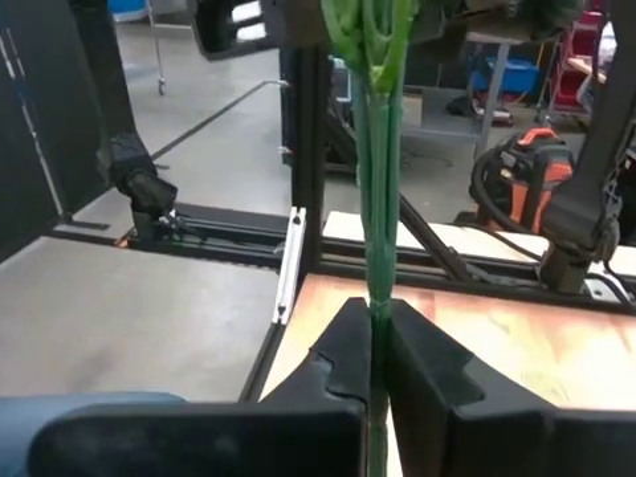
Is it the case that the spot at (x=264, y=77) is closer to the camera than the spot at (x=9, y=447)?
no
How far into the scene is the spot at (x=335, y=244), counting from the camera (inches)? Just the number.
25.6
What's the z-distance of the spot at (x=508, y=372) from the camera (inches)? Just the number.
18.6
Determine whether the spot at (x=530, y=102) is positioned farther from the camera than the spot at (x=313, y=415).
yes
Estimate the real-world distance between the spot at (x=508, y=372) and the spot at (x=251, y=88). (in inches) Just the number.
172.2
